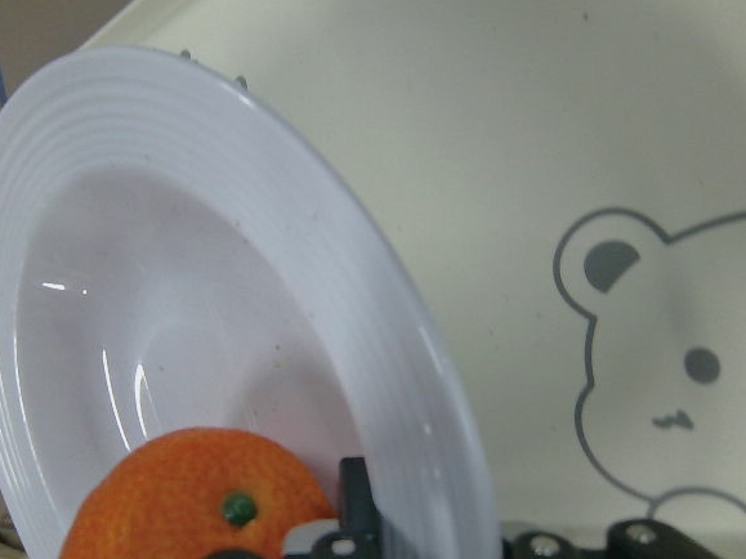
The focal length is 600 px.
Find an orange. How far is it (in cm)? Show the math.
Location: (155, 515)
Edge pixels: (70, 527), (316, 481)
Span in the image = √((316 − 70)² + (527 − 481)²) = 250 px
Real span ≈ 6.2 cm
Distance = focal length × real span / span in the image = 600 × 6.2 / 250 = 14.9 cm
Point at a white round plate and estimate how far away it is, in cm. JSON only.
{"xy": [174, 268], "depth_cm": 18.3}
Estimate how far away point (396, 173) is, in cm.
22.6
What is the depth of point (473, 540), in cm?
10.7
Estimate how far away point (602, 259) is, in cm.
18.8
